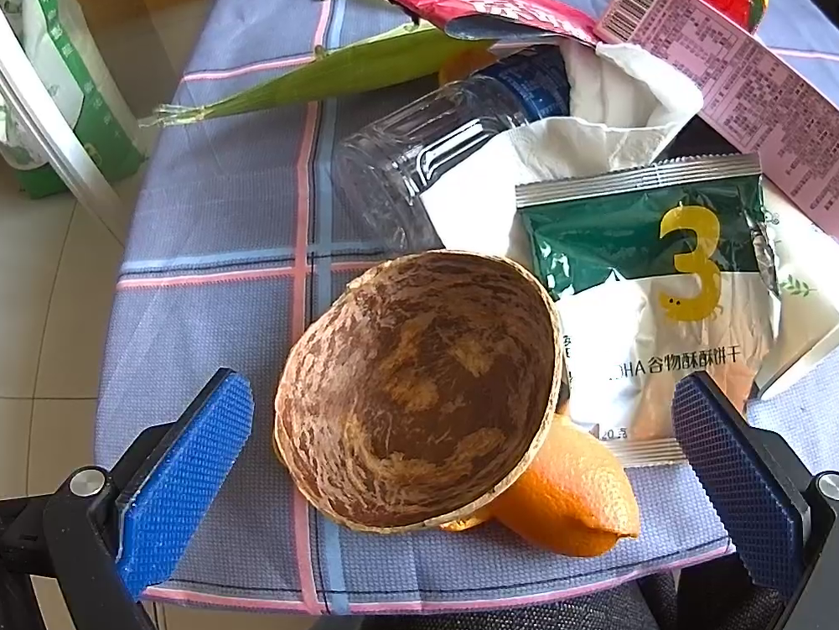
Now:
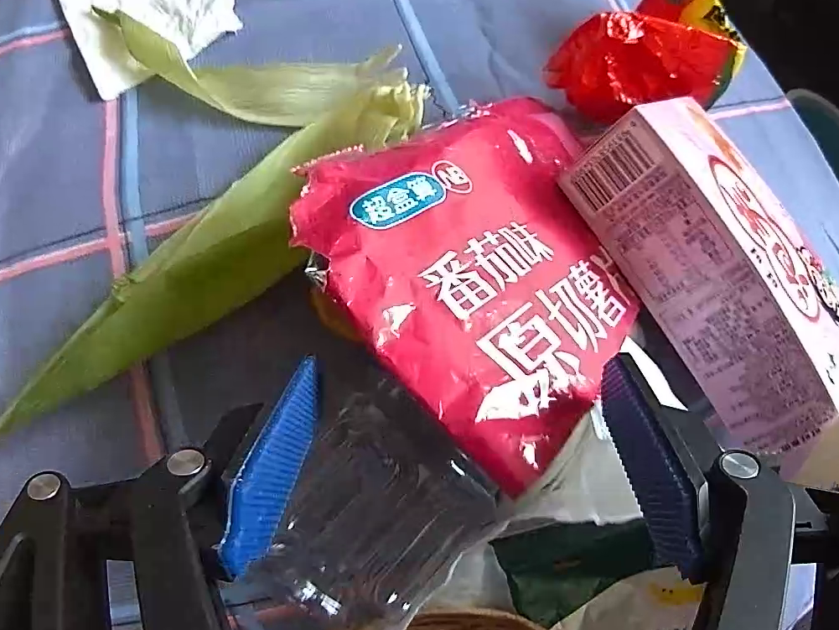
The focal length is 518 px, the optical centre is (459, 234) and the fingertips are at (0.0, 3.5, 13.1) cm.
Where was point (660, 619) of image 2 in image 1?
[671, 337]
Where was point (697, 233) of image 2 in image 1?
[706, 30]
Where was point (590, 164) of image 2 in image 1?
[614, 9]
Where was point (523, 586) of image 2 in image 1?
[544, 248]
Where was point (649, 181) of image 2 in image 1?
[659, 5]
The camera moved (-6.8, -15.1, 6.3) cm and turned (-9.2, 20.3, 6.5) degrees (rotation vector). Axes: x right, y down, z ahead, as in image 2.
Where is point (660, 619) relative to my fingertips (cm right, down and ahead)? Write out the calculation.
Same point in image 1: (671, 337)
Lens distortion: too large to triangulate
Estimated depth ≈ 15.4 cm
Right of the camera ≈ 8.1 cm
Down from the camera ≈ 15.6 cm
From the fingertips = (right, down, depth) - fingertips = (8.1, 15.6, 15.4) - (0.0, 3.5, 13.1) = (8.1, 12.1, 2.3) cm
Between the fingers? no
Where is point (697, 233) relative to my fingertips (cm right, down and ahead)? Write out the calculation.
Same point in image 1: (706, 30)
Lens distortion: too large to triangulate
Estimated depth ≈ 16.5 cm
Right of the camera ≈ 8.2 cm
Down from the camera ≈ 0.0 cm
From the fingertips = (right, down, depth) - fingertips = (8.2, 0.0, 16.5) - (0.0, 3.5, 13.1) = (8.2, -3.5, 3.4) cm
Between the fingers? no
